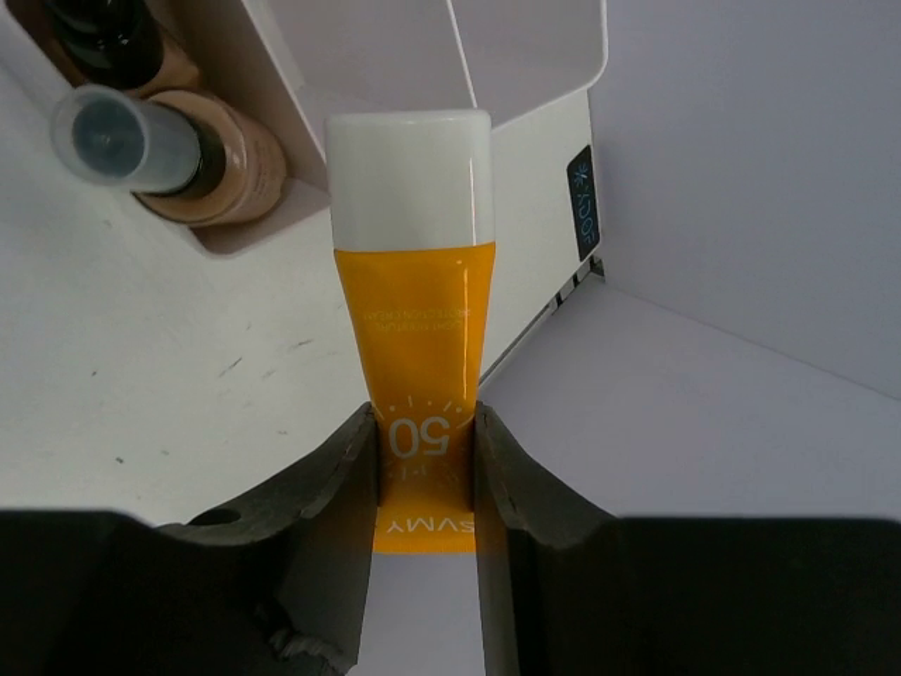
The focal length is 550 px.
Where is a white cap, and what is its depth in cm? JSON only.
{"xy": [411, 183], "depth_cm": 10.7}
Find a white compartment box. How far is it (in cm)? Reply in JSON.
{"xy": [524, 64], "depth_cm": 20.9}
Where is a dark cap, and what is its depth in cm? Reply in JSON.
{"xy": [116, 42], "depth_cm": 13.6}
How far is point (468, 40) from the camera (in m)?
0.23
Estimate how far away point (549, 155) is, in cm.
42.1
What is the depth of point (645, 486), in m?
0.45
